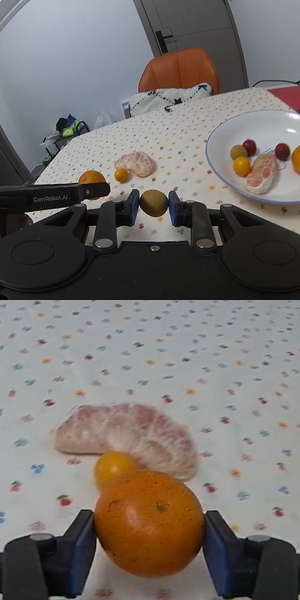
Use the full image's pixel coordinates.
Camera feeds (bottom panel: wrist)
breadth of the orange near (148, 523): 3.8 centimeters
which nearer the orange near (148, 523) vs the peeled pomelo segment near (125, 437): the orange
